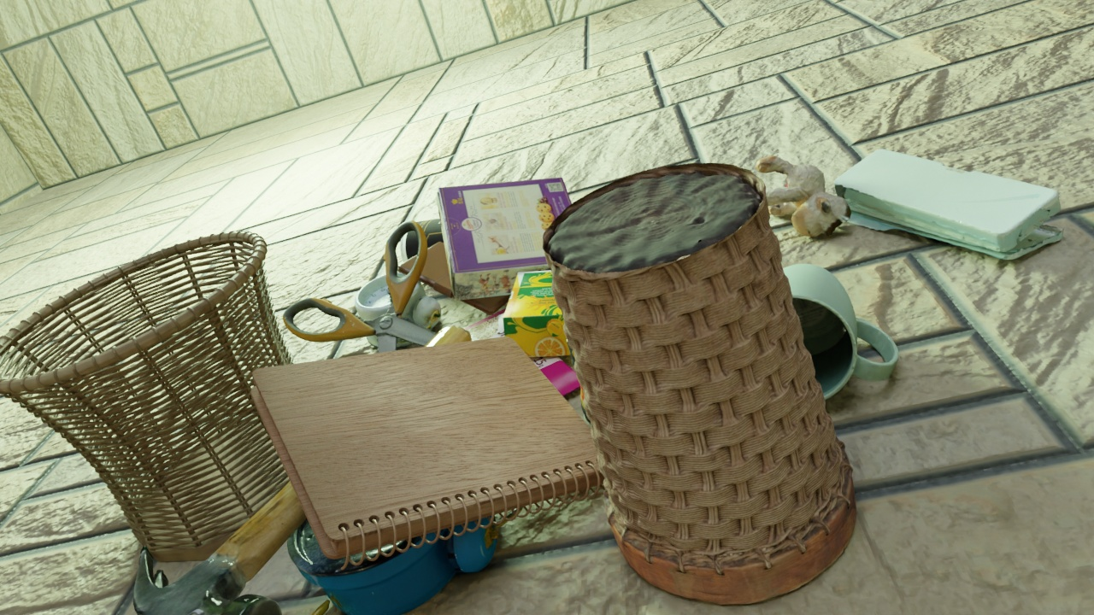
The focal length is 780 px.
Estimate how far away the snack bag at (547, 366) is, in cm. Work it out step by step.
Edges: (471, 323), (577, 392)
Physical size ≈ 11.9 cm
Size in pixels = sqrt((577 - 471)^2 + (392 - 323)^2) = 126 px
Distance from the camera = focal length * physical size / size in pixels = 780 * 11.9 / 126 = 73.7 cm
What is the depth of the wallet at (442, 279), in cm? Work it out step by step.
Edges: (407, 260), (493, 313)
Physical size ≈ 11.1 cm
Size in pixels = sqrt((493 - 407)^2 + (313 - 260)^2) = 101 px
Distance from the camera = focal length * physical size / size in pixels = 780 * 11.1 / 101 = 85.7 cm
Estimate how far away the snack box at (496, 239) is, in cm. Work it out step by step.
Edges: (439, 203), (570, 203)
Physical size ≈ 14.3 cm
Size in pixels = 570 - 439 = 131 px
Distance from the camera = focal length * physical size / size in pixels = 780 * 14.3 / 131 = 85.1 cm
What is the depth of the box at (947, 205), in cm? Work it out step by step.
Edges: (835, 179), (1058, 231)
Physical size ≈ 20.6 cm
Size in pixels = sqrt((1058 - 835)^2 + (231 - 179)^2) = 229 px
Distance from the camera = focal length * physical size / size in pixels = 780 * 20.6 / 229 = 70.2 cm
